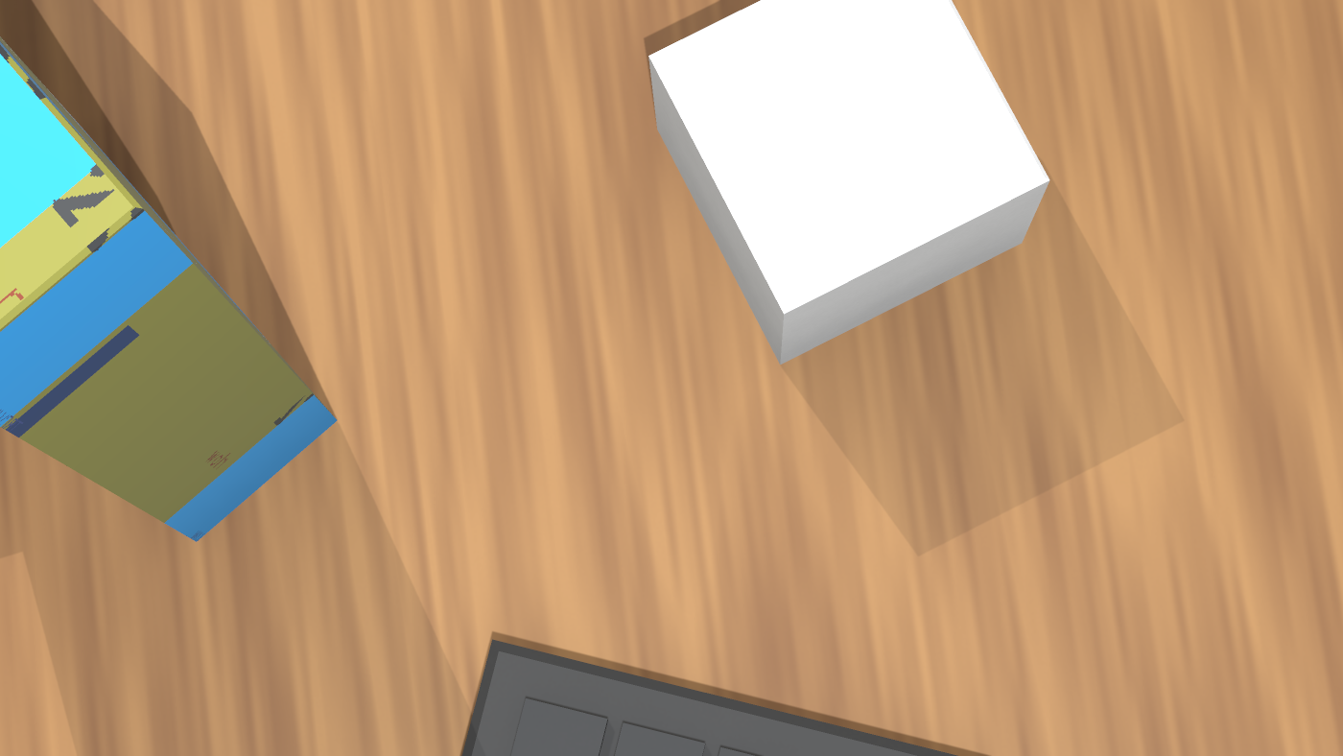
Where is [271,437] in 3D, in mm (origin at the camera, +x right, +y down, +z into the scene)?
(-75, 11, 533)

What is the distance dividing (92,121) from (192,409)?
11.8 centimetres

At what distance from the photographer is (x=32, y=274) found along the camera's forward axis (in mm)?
377

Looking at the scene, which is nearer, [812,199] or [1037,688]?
[812,199]

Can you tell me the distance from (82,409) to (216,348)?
32 mm

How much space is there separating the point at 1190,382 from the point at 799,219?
97 mm

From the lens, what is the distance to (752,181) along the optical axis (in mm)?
512

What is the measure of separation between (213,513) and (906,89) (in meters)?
0.157

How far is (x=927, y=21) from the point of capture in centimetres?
51.6

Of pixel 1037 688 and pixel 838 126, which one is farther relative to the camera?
pixel 1037 688

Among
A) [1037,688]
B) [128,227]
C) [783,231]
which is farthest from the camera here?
[1037,688]

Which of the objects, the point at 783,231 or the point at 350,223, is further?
the point at 350,223

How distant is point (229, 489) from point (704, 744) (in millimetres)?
103

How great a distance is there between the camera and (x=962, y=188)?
1.675ft

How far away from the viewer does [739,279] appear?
1.826 ft

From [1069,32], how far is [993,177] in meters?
0.072

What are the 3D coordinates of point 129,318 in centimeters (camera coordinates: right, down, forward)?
(-7.9, -0.9, 41.3)

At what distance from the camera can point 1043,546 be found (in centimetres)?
55.4

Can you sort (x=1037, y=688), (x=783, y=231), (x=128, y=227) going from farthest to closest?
(x=1037, y=688) → (x=783, y=231) → (x=128, y=227)

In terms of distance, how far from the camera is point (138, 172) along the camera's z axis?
0.571 metres

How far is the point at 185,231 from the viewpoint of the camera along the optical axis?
0.569 meters

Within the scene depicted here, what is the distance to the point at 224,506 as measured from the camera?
550 mm

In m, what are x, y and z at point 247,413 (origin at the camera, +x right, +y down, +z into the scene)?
(-0.076, 0.006, 0.506)
